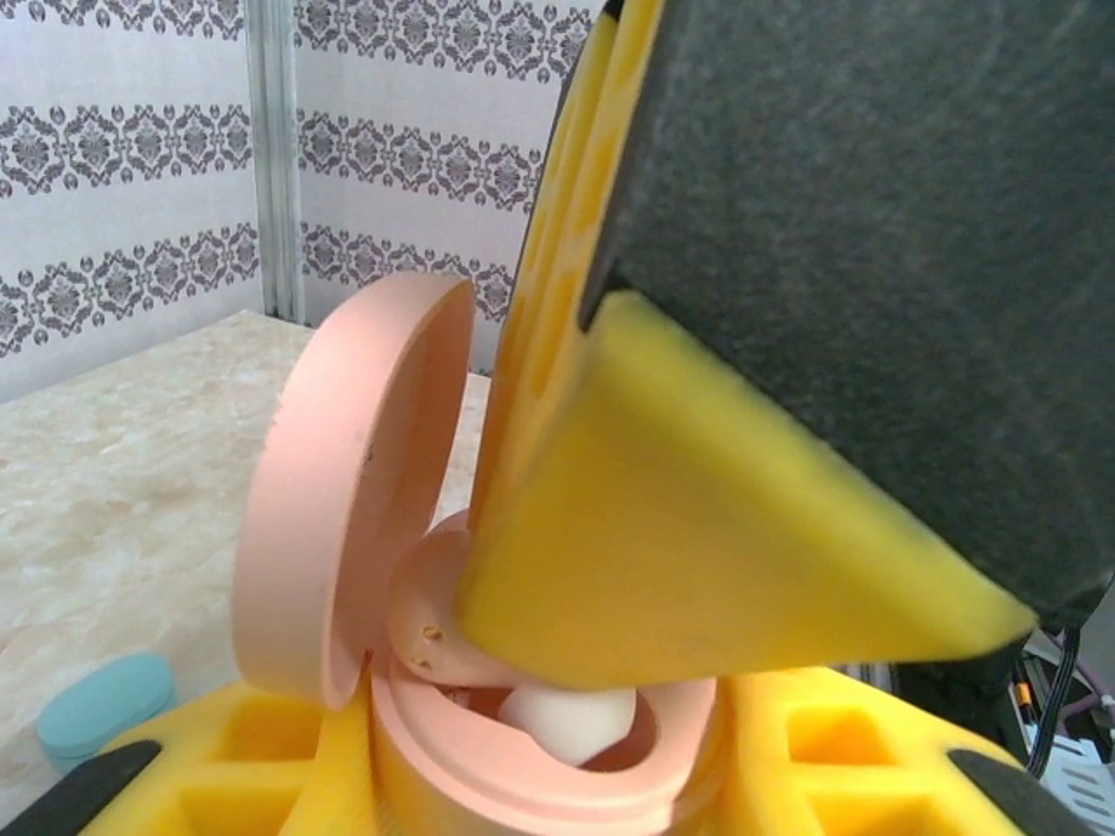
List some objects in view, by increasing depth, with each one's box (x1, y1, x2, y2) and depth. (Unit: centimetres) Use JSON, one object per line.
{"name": "white ball", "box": [498, 684, 636, 766], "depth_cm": 6.4}
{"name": "teal round lid", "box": [37, 653, 174, 758], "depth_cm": 33.4}

